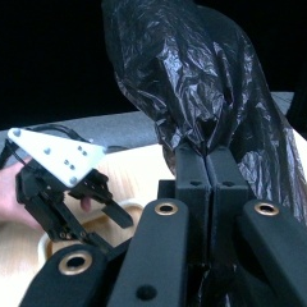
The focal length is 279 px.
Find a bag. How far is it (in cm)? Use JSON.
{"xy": [202, 83], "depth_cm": 11.2}
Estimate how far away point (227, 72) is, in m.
0.123
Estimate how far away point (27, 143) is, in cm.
24.7
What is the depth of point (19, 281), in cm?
33.9
